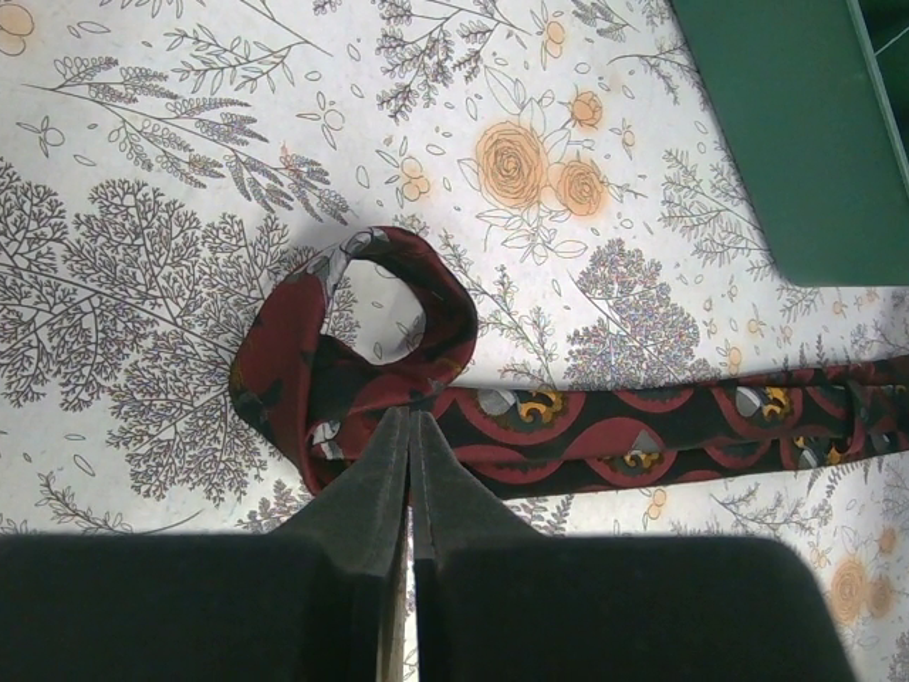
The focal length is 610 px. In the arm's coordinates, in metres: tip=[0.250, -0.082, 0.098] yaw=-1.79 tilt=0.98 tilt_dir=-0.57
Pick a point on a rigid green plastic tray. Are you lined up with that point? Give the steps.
Rigid green plastic tray: pixel (864, 88)
Going straight down, the gripper lands at: (336, 409)
Gap right in the picture ≈ 0.234 m
Gap up in the picture ≈ 0.139 m
Picture right, in the arm's axes = (cos(yaw), sin(yaw)) = (cos(-1.79), sin(-1.79)) = (-0.217, -0.976)
Picture up, in the arm's axes = (-sin(yaw), cos(yaw)) = (0.976, -0.217)
Move = gap right * picture right + gap up * picture up = 0.234 * (-0.217, -0.976) + 0.139 * (0.976, -0.217) = (0.085, -0.259) m
New position = tip + move = (0.250, -0.082) + (0.085, -0.259) = (0.335, -0.341) m
Length of the move = sqrt(0.085^2 + (-0.259)^2) = 0.273 m
Lined up (within 0.02 m)? 0.273 >= 0.02, so no
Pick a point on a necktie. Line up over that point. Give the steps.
Necktie: pixel (541, 441)
Going straight down, the gripper lands at: (336, 409)
Gap right in the picture ≈ 0.103 m
Gap up in the picture ≈ -0.019 m
Picture right, in the arm's axes = (cos(yaw), sin(yaw)) = (cos(-1.79), sin(-1.79)) = (-0.217, -0.976)
Picture up, in the arm's axes = (-sin(yaw), cos(yaw)) = (0.976, -0.217)
Move = gap right * picture right + gap up * picture up = 0.103 * (-0.217, -0.976) + (-0.019) * (0.976, -0.217) = (-0.041, -0.096) m
New position = tip + move = (0.250, -0.082) + (-0.041, -0.096) = (0.209, -0.178) m
Length of the move = sqrt((-0.041)^2 + (-0.096)^2) = 0.104 m
Lined up to begin with (within 0.02 m)? 0.104 >= 0.02, so no
